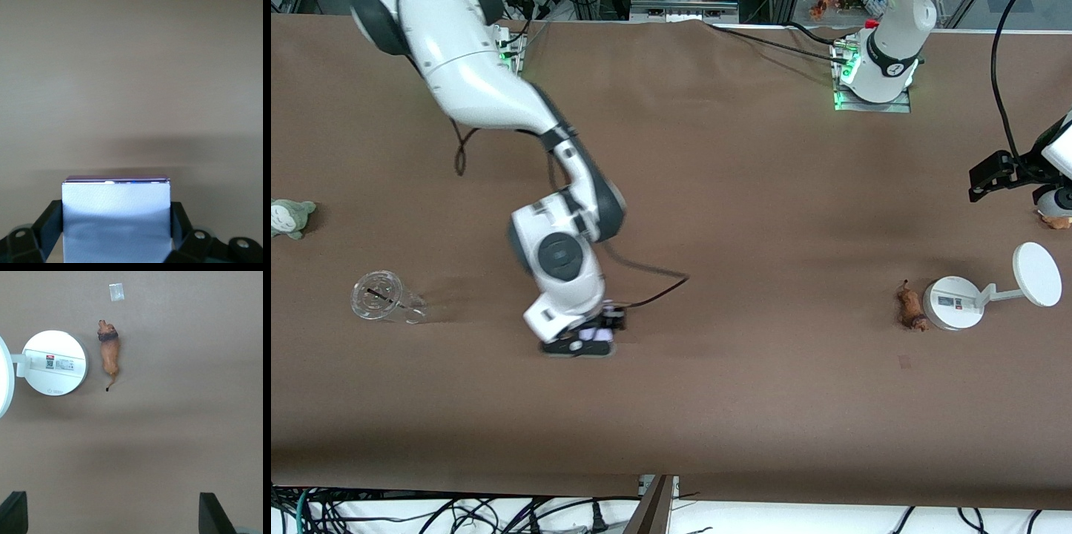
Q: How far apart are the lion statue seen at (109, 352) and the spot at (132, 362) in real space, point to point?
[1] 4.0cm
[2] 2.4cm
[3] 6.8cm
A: [3] 6.8cm
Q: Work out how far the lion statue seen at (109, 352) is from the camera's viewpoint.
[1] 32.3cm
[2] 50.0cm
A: [2] 50.0cm
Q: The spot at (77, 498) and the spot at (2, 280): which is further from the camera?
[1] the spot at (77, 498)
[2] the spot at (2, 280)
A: [1] the spot at (77, 498)
